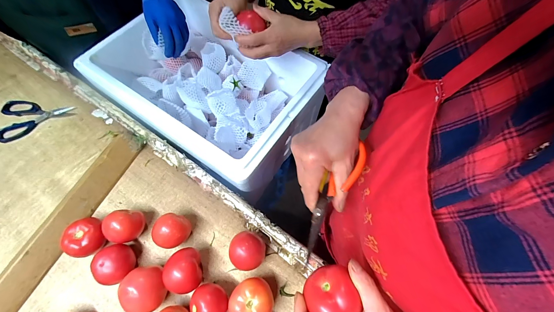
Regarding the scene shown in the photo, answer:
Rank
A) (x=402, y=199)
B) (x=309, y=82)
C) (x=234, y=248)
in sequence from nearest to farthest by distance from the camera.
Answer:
(x=402, y=199) < (x=234, y=248) < (x=309, y=82)

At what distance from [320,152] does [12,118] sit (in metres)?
0.750

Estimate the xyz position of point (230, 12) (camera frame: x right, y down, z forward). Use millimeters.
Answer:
(-91, -279, 469)

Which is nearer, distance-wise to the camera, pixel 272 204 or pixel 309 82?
pixel 309 82

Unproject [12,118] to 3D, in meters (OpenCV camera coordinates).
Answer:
(-0.632, -0.090, 0.575)

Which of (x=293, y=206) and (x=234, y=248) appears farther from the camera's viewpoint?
(x=293, y=206)

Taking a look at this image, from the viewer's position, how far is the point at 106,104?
57.3cm

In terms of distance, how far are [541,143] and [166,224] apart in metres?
0.467

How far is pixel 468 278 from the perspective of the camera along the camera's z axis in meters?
0.170

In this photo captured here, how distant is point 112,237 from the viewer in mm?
423

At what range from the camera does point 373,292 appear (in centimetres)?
25.2

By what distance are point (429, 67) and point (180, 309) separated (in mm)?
481

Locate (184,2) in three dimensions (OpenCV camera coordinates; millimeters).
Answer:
(-267, -443, 696)

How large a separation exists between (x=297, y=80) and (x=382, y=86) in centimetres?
44.1

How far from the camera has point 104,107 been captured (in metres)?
0.573

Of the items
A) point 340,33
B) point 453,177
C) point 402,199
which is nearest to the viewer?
point 453,177

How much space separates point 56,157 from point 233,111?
15.90 inches

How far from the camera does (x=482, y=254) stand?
16.6cm

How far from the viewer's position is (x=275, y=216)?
122.2 cm

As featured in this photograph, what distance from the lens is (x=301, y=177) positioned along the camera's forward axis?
0.297 meters

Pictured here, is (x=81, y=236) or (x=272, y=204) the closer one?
(x=81, y=236)

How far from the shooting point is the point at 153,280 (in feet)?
1.300

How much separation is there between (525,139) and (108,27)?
0.823 m
